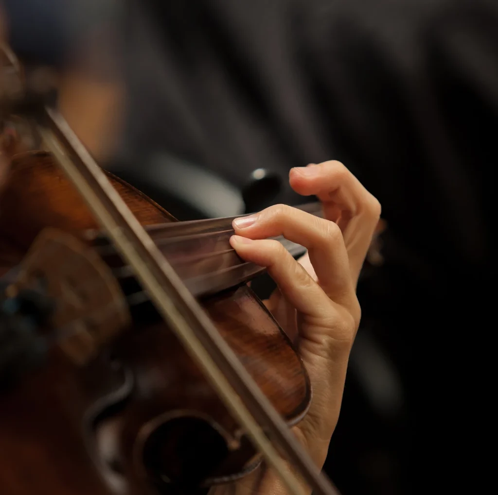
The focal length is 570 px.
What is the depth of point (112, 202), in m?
0.18
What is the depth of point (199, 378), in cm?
20.0
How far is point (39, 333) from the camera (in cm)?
16.8
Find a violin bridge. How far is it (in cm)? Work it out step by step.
Location: (75, 293)
Endpoints: (41, 232), (104, 345)
Span in the image = sqrt((104 - 41)^2 + (345 - 232)^2) = 129 px
Real span: about 3.9 cm
Depth = focal length * real span / span in the image = 570 * 3.9 / 129 = 17.2 cm
